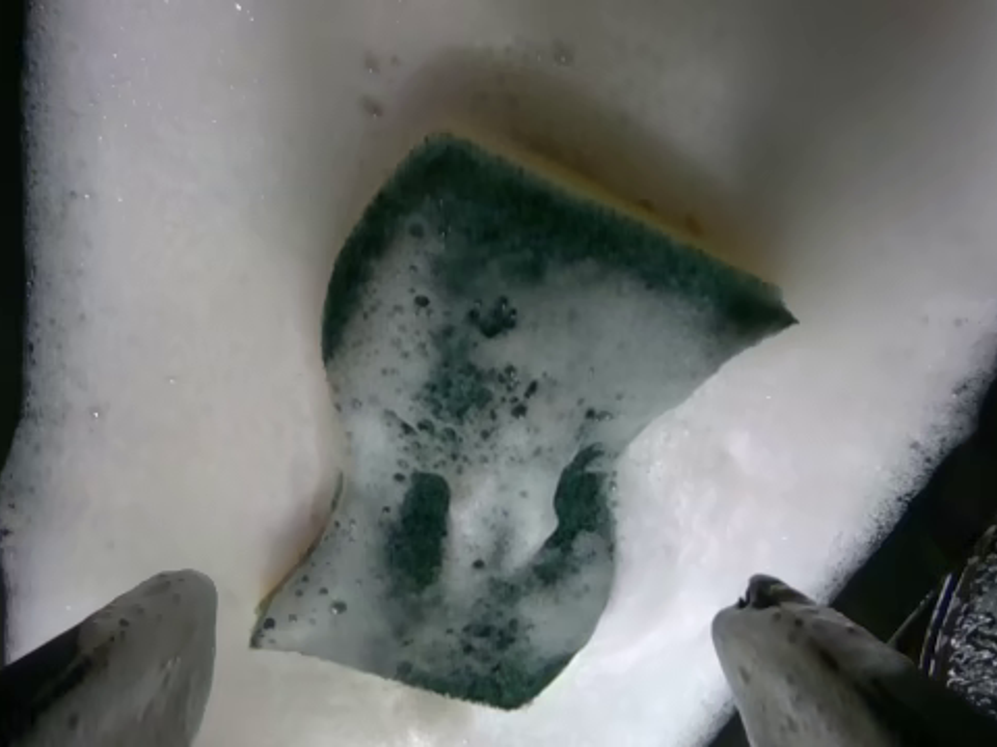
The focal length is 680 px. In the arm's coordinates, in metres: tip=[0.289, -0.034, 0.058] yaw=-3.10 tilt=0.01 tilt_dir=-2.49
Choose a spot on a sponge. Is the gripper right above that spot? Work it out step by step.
Sponge: pixel (534, 318)
Going straight down, the gripper lands at: (459, 476)
Error right in the image ≈ 0.012 m
Error up in the image ≈ 0.032 m
Image right, in the arm's axes = (cos(yaw), sin(yaw)) = (cos(-3.10), sin(-3.10)) = (-0.999, -0.042)
Image up, in the arm's axes = (-sin(yaw), cos(yaw)) = (0.042, -0.999)
Move = error right * image right + error up * image up = 0.012 * (-0.999, -0.042) + 0.032 * (0.042, -0.999) = (-0.011, -0.032) m
Goal = tip + move = (0.289, -0.034) + (-0.011, -0.032) = (0.278, -0.066) m
Length of the move = sqrt((-0.011)^2 + (-0.032)^2) = 0.034 m
Lined up (within 0.02 m)? 0.034 >= 0.02, so no
